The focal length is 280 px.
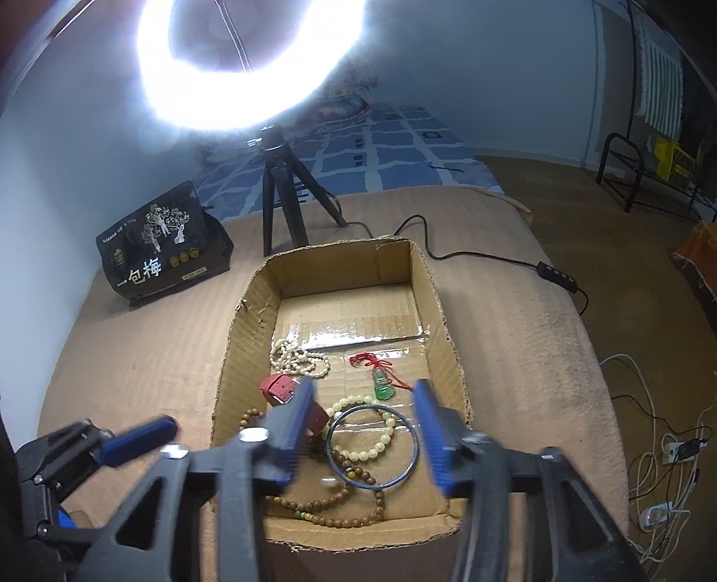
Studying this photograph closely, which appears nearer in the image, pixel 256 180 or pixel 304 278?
pixel 304 278

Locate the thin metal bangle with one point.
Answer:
(372,445)

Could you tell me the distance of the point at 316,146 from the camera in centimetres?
78.1

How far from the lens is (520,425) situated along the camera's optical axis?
199 mm

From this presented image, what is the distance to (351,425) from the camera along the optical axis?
0.22 metres

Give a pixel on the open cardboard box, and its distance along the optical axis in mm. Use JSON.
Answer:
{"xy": [244, 336], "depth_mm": 245}

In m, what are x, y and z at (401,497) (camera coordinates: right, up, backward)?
(0.031, -0.143, -0.175)

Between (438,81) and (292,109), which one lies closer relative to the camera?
(292,109)

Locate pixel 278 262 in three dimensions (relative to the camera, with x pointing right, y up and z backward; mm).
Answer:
(-90, 53, -291)

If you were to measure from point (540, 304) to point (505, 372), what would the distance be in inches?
4.22

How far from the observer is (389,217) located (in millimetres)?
417

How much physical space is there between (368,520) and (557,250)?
3.371 ft

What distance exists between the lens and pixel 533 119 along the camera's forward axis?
110.0 centimetres

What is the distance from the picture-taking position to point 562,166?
1234mm

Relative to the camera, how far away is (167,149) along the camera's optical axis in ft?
2.37

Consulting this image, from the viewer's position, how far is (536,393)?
214 millimetres

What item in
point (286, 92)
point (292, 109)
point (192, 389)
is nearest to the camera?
point (286, 92)

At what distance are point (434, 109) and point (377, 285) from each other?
4.678 ft

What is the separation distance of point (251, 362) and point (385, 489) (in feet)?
0.54
